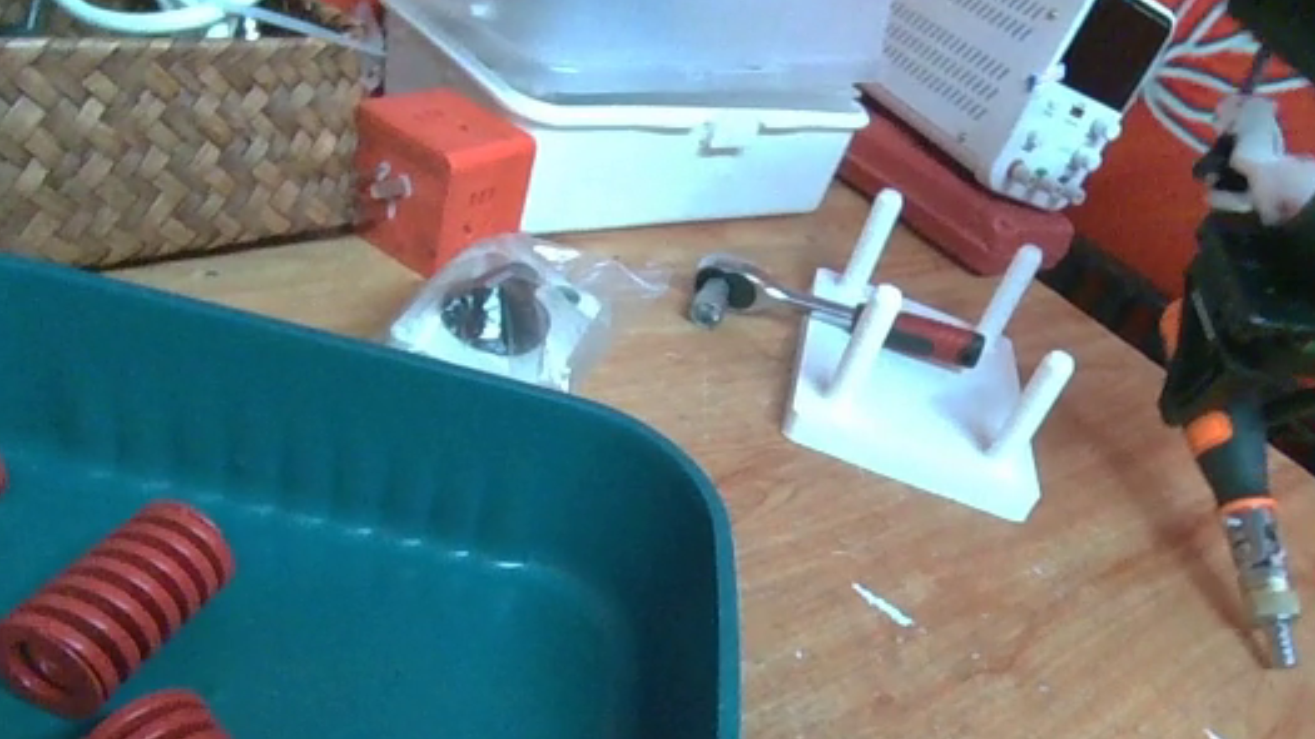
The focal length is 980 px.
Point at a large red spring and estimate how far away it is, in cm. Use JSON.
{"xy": [71, 642], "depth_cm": 22.0}
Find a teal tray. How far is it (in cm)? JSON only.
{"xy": [467, 647], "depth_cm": 28.9}
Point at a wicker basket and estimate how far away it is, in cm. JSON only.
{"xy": [83, 151], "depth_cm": 32.8}
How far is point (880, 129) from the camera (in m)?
0.71
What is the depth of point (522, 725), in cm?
27.5
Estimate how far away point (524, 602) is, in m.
0.31
